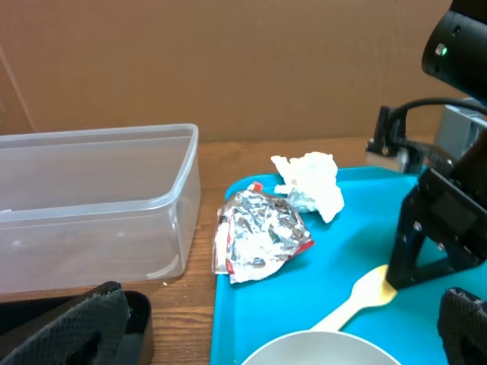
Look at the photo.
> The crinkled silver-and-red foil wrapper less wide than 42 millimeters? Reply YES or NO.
NO
